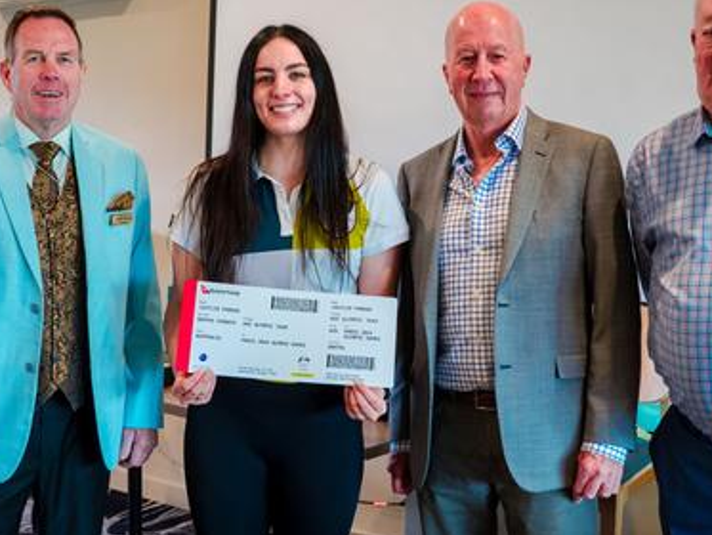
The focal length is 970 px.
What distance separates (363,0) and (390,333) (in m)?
1.93

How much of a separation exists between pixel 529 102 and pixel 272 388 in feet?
5.37

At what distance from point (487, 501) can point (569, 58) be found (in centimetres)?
162

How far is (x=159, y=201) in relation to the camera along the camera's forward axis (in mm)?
4336

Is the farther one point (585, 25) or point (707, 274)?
point (585, 25)

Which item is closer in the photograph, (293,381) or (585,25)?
(293,381)

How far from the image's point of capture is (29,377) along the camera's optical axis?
6.29 feet

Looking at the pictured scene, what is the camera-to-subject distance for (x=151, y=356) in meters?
2.13

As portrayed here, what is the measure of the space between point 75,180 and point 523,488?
1.13 metres

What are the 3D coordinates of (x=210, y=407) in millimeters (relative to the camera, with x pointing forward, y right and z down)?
(1944, -294, 284)

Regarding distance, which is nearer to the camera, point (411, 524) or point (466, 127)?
point (466, 127)

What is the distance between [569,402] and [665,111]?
1.34m

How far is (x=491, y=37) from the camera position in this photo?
197cm

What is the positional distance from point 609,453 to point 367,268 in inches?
23.5

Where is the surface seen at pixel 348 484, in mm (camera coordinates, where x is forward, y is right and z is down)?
(1969, -17, 439)

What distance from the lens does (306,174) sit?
6.58ft

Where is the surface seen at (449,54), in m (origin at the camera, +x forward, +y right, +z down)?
(2.05, 0.20, -0.45)

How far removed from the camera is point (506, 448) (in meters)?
1.90

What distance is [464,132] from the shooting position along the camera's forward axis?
2090mm

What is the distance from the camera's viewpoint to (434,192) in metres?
2.05

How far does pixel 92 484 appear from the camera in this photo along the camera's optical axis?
80.6 inches
